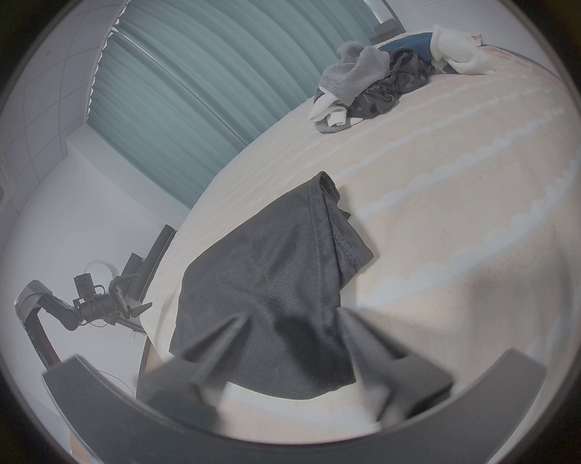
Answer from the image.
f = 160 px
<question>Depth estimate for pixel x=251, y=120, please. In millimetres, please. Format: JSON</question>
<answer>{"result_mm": 1322}</answer>
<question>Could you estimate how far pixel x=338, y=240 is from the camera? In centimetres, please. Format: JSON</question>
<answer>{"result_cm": 12.6}</answer>
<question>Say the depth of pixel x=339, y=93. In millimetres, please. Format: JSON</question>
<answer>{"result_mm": 200}</answer>
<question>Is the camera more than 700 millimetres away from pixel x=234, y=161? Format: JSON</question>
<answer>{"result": true}</answer>
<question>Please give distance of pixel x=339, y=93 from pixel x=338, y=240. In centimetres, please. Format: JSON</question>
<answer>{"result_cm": 25.2}</answer>
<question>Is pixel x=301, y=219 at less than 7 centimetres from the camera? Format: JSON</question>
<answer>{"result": false}</answer>
